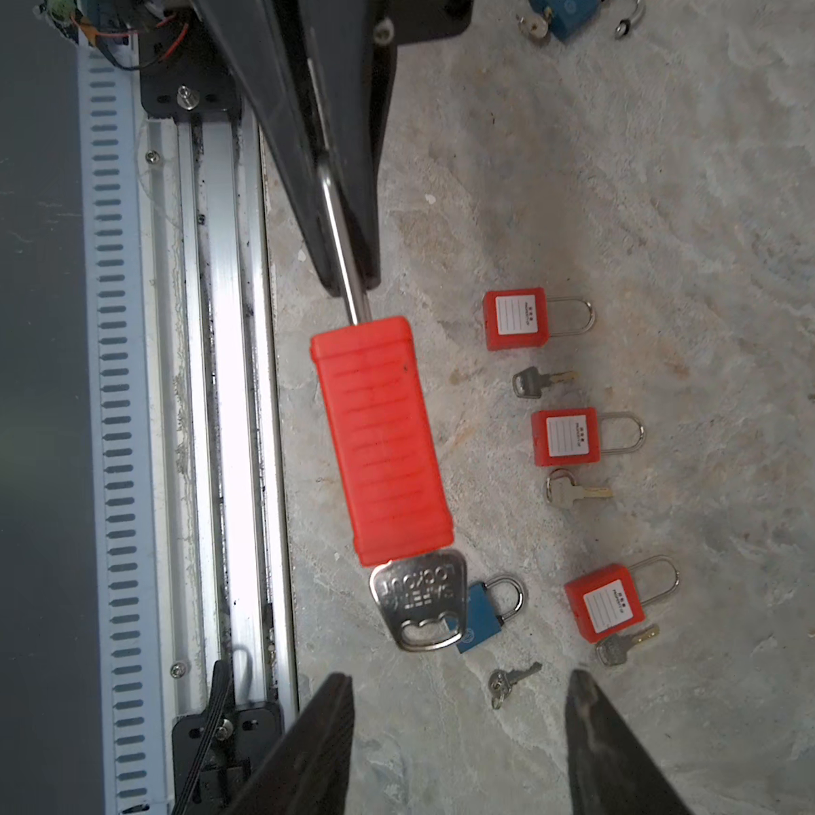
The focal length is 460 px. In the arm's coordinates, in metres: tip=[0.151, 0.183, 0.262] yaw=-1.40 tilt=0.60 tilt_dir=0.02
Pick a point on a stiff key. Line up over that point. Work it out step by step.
Stiff key: pixel (418, 600)
Spot straight below the gripper: (408, 555)
Offset right in the image: about -0.005 m (as if seen from straight overhead; perspective puts the point's pixel right of the landing spot)
Offset up in the image: about 0.018 m (as if seen from straight overhead; perspective puts the point's pixel below the landing spot)
Image right, in the arm's axes = (cos(yaw), sin(yaw)) = (cos(-1.40), sin(-1.40)) = (0.170, -0.985)
Image up, in the arm's axes = (-sin(yaw), cos(yaw)) = (0.985, 0.170)
Move = offset right * image right + offset up * image up = -0.005 * (0.170, -0.985) + 0.018 * (0.985, 0.170) = (0.017, 0.008) m
New position = tip + move = (0.151, 0.183) + (0.017, 0.008) = (0.168, 0.191) m
Distance to move = sqrt(0.017^2 + 0.008^2) = 0.019 m
Lined up to begin with (within 0.02 m)? 0.019 < 0.02, so yes
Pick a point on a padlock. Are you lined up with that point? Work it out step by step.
Padlock: pixel (376, 437)
Spot straight below the gripper: (408, 555)
Offset right in the image: about -0.014 m
Offset up in the image: about 0.050 m
Image right, in the arm's axes = (cos(yaw), sin(yaw)) = (cos(-1.40), sin(-1.40)) = (0.170, -0.985)
Image up, in the arm's axes = (-sin(yaw), cos(yaw)) = (0.985, 0.170)
Move = offset right * image right + offset up * image up = -0.014 * (0.170, -0.985) + 0.050 * (0.985, 0.170) = (0.047, 0.022) m
New position = tip + move = (0.151, 0.183) + (0.047, 0.022) = (0.198, 0.205) m
Distance to move = sqrt(0.047^2 + 0.022^2) = 0.052 m
Lined up (within 0.02 m)? 0.052 >= 0.02, so no
